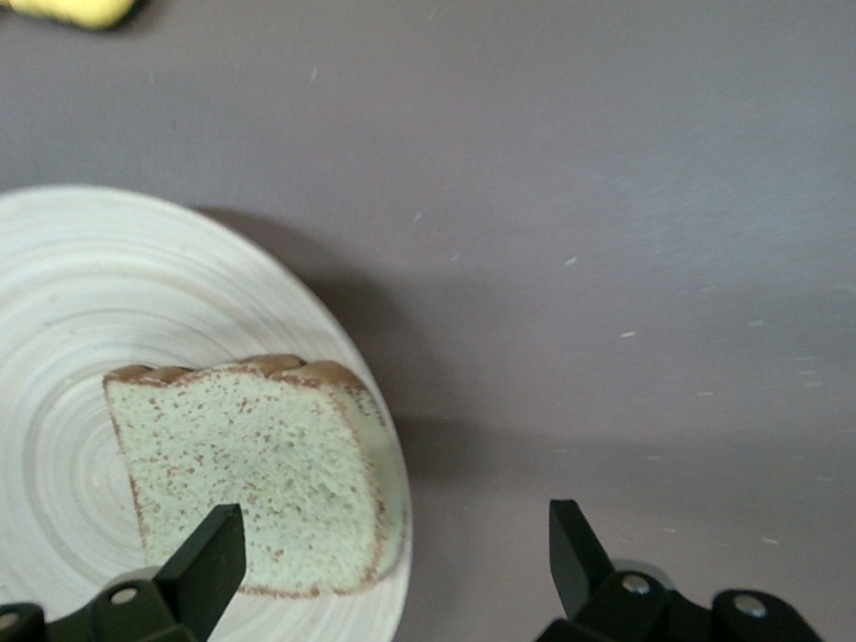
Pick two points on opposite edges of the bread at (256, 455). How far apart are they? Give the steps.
Actual size ≈ 11.2 cm
Edges: (249, 358), (266, 594)
Apparent size = √((266 − 249)² + (594 − 358)²) = 237 px
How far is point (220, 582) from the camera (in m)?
0.131
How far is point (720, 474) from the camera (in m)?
0.252
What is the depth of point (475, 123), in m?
0.244
